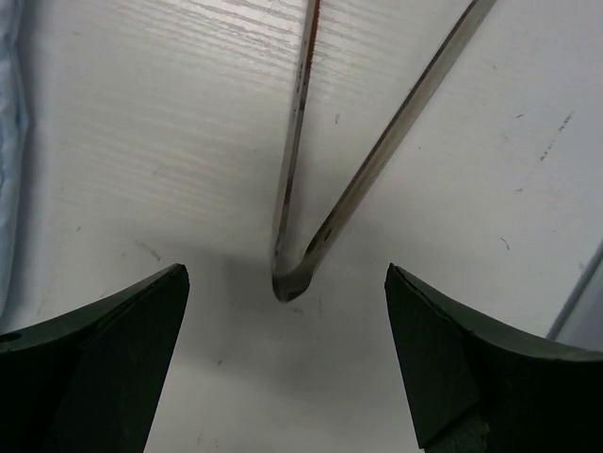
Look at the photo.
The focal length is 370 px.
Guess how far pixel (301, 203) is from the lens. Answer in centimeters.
18.4 cm

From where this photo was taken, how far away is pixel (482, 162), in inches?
7.2 in

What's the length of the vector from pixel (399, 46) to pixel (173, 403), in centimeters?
22.7 cm

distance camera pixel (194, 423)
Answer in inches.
8.8 in

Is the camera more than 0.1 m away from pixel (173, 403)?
Yes

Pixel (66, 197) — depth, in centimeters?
17.5 cm

